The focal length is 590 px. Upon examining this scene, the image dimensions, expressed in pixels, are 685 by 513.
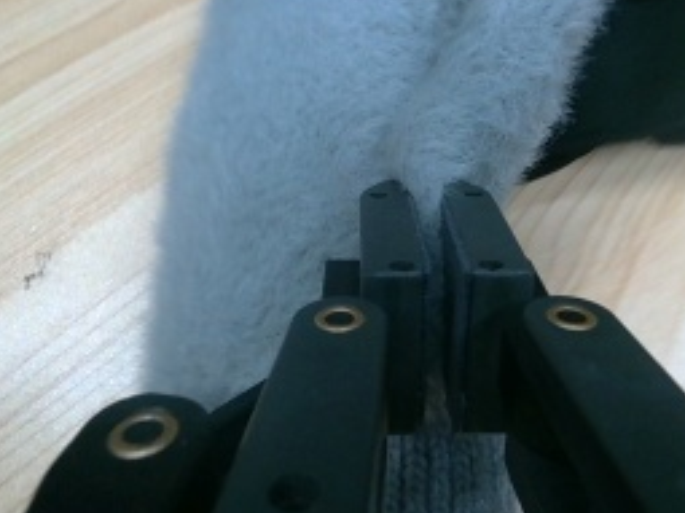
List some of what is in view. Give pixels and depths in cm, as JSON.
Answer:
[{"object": "black glove", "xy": [659, 65], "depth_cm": 15.8}, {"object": "mitten", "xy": [323, 119], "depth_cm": 15.8}]

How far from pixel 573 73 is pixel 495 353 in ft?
0.346

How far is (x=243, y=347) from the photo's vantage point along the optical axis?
0.450 ft

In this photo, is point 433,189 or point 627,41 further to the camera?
point 627,41

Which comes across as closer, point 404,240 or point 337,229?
point 404,240

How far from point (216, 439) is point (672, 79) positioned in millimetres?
155

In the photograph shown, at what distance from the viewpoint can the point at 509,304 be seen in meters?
0.083

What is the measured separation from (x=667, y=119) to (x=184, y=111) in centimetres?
13.7

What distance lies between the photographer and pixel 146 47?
7.42 inches

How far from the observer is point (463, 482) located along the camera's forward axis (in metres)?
0.098

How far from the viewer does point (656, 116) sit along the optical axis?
151mm

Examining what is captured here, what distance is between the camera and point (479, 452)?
99 mm

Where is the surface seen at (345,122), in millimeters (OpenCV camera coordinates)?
(1, -36, 156)

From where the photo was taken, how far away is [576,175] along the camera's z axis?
0.533 feet

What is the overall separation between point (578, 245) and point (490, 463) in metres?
0.078

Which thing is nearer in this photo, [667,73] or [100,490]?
[100,490]

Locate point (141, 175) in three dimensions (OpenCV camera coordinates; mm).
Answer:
(-58, -23, 172)

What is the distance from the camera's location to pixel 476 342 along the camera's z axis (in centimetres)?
8.5
